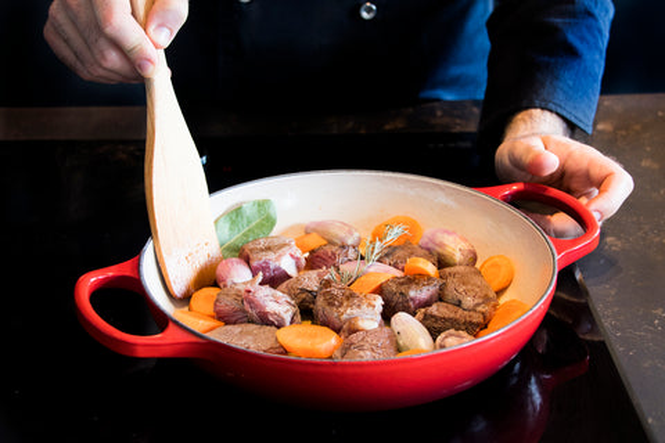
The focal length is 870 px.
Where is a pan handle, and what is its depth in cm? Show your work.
Position in the image: (123, 339)
Endpoints: (78, 280), (200, 356)
Size in pixels = sqrt((200 - 78)**2 + (356 - 280)**2) = 144 px
Real size ~ 8.8 cm
Distance = focal length * real size / size in pixels = 870 * 8.8 / 144 = 53.2 cm
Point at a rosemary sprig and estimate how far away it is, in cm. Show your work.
Position in the image: (369, 255)
Endpoints: (337, 281), (405, 226)
Size in pixels = sqrt((405 - 337)**2 + (281 - 226)**2) = 87 px
Real size ~ 6.9 cm
Distance = focal length * real size / size in pixels = 870 * 6.9 / 87 = 69.0 cm
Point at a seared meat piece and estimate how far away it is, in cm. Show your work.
Position in the image: (250, 337)
Endpoints: (208, 332), (286, 350)
Size in pixels = sqrt((286 - 208)**2 + (350 - 332)**2) = 80 px
Real size ~ 5.2 cm
Distance = focal length * real size / size in pixels = 870 * 5.2 / 80 = 56.5 cm
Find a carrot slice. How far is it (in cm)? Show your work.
Position in the image: (309, 341)
Endpoints: (277, 337), (341, 344)
Size in pixels = sqrt((341 - 277)**2 + (344 - 337)**2) = 64 px
Real size ~ 4.2 cm
Distance = focal length * real size / size in pixels = 870 * 4.2 / 64 = 57.1 cm
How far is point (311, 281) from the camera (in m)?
0.640
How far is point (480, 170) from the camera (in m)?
0.892
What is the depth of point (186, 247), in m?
0.655
